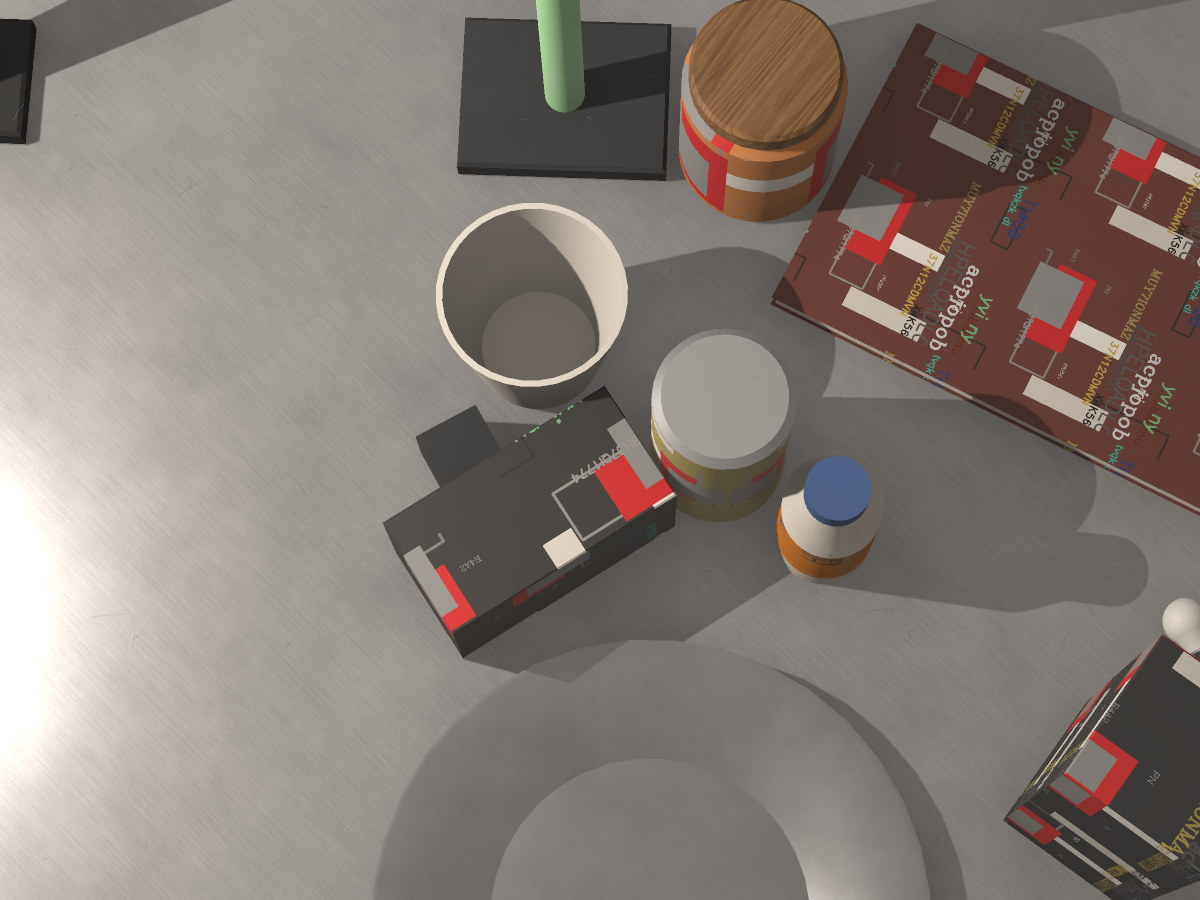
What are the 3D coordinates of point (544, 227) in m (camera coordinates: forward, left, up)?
(1.276, 0.026, 0.106)

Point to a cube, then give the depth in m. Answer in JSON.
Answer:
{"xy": [457, 445], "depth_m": 1.294}

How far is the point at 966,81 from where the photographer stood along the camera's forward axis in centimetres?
135.6

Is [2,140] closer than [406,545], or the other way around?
[406,545]

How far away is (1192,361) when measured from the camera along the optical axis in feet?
4.330

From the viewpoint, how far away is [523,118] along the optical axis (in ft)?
4.437

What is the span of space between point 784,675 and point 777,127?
261 millimetres

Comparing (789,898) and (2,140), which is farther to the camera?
(2,140)

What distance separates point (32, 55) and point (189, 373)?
0.621 feet

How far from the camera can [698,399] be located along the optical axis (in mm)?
1206

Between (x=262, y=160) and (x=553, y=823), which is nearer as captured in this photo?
(x=553, y=823)

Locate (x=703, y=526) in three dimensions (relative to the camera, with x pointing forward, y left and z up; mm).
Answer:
(1317, -51, -38)

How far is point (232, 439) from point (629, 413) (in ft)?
0.650

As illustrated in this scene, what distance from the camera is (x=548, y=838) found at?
50.31 inches

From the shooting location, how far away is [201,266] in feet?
4.437

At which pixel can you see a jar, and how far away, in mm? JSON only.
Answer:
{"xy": [761, 109], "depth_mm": 1246}

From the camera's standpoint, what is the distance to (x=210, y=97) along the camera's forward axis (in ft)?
4.507

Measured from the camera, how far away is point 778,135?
1243 mm

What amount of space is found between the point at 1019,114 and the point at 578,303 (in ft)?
0.798
